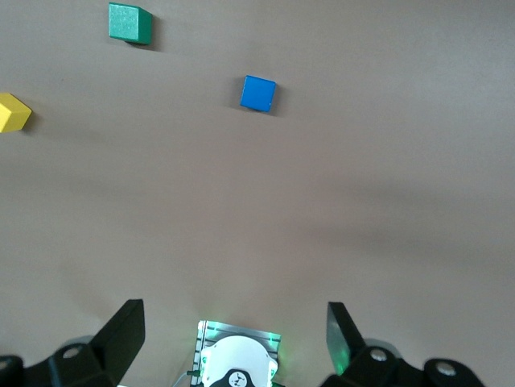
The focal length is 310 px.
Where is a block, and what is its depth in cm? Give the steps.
Pixel: (129, 20)
Endpoints: (108, 20), (151, 27)
Apparent size = √((151 - 108)² + (27 - 20)²) = 44 px
Actual size ≈ 6.6 cm
Distance from the camera = focal length × actual size / apparent size = 310 × 6.6 / 44 = 46.5 cm
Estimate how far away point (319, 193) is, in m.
0.615
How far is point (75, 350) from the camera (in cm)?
10.8
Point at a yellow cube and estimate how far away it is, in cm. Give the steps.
Pixel: (14, 113)
Endpoints: (15, 97), (15, 130)
Apparent size = 130 - 97 = 33 px
Actual size ≈ 6.0 cm
Distance from the camera = focal length × actual size / apparent size = 310 × 6.0 / 33 = 56.4 cm
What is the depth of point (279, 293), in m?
0.697
